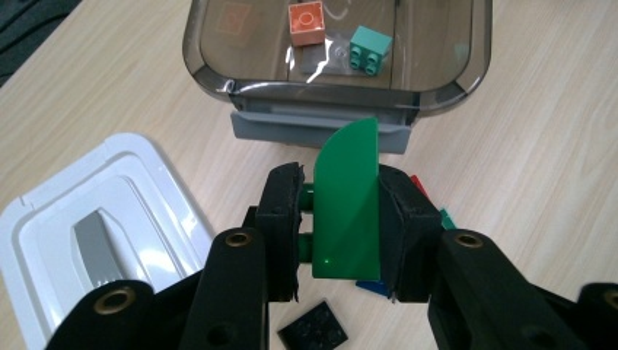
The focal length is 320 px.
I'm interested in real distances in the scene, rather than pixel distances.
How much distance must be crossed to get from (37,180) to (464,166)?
0.40 meters

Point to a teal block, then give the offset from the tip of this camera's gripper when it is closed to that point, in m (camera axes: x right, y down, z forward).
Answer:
[369, 47], offset (0.042, -0.117, 0.156)

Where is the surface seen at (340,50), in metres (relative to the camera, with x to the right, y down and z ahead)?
(0.031, -0.122, 0.309)

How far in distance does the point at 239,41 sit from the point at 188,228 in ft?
0.52

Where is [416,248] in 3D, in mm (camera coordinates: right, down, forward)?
(26, 18, 75)

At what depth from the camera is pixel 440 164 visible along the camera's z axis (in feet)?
0.91

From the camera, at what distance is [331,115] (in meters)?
0.16

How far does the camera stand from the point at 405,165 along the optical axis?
0.916ft

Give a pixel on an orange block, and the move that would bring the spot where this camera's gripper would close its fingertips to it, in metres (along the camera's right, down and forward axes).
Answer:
(306, 22), offset (-0.012, -0.153, 0.188)

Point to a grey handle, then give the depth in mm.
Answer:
(321, 131), 162 mm

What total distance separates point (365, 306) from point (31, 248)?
300 mm

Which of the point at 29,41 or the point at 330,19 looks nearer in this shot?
the point at 330,19

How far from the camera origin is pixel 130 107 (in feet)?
1.05

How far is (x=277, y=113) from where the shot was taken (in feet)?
0.54

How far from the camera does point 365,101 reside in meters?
0.16

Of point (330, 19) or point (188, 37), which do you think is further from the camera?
point (330, 19)

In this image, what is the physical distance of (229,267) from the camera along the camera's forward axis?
0.06 metres

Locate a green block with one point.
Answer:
[347,203]

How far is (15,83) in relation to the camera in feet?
1.12

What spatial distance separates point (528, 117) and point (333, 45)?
19.1cm

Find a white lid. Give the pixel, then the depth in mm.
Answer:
(137, 219), 280 mm

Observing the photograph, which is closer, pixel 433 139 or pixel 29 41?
pixel 433 139
